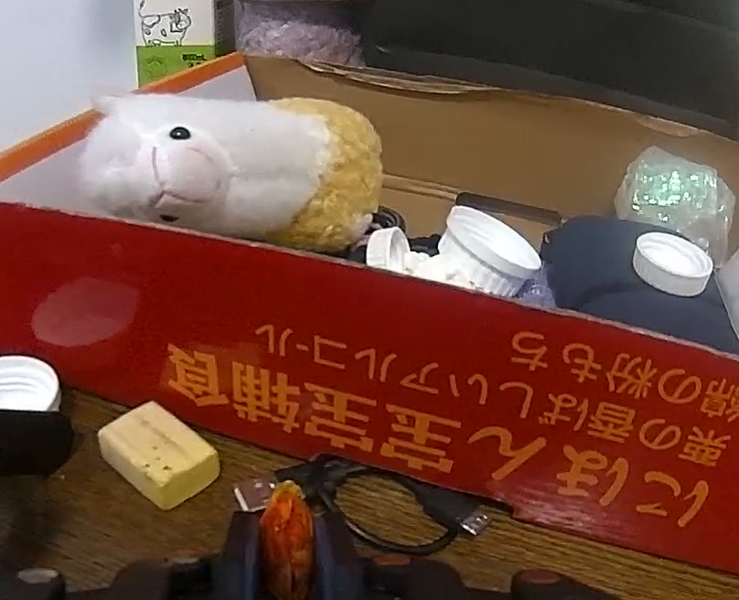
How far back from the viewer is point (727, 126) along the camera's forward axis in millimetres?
407

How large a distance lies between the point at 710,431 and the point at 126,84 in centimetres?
69.7

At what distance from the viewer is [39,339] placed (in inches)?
8.06

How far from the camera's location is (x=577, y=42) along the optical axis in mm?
424

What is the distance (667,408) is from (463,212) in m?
0.142

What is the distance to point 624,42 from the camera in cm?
41.1

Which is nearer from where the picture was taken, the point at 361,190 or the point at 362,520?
the point at 362,520

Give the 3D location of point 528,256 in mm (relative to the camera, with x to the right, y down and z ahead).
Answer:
(63, -18, 264)

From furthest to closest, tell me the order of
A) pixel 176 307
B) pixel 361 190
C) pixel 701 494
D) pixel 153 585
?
pixel 361 190
pixel 176 307
pixel 701 494
pixel 153 585

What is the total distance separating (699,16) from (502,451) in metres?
0.361

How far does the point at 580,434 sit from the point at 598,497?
0.88 inches

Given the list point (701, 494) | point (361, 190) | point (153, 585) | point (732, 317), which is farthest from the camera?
point (361, 190)

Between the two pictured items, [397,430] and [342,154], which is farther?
[342,154]

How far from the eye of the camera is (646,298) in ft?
0.732

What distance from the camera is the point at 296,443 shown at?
19.1cm

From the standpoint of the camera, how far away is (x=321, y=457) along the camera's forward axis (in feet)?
0.621

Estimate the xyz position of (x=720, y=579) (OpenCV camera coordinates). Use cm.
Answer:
(10.4, 7.6, 16.6)

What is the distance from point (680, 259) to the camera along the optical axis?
228 millimetres

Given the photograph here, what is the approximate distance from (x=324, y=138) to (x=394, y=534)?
0.456ft

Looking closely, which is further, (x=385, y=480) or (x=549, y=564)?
(x=385, y=480)

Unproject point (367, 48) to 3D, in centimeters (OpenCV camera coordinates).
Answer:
(0.2, -20.4, 52.5)

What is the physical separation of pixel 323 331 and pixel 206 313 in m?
0.033

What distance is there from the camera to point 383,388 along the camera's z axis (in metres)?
0.170
